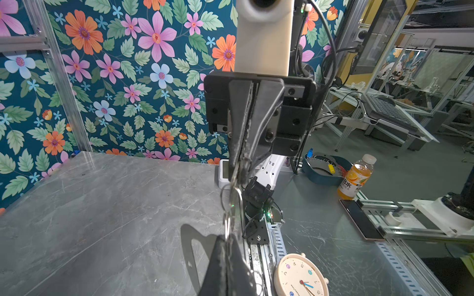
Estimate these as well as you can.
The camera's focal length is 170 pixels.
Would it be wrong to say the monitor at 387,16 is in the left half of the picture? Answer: yes
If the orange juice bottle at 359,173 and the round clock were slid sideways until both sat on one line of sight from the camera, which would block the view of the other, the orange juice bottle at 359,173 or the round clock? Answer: the round clock
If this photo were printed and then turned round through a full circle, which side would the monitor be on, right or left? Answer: right
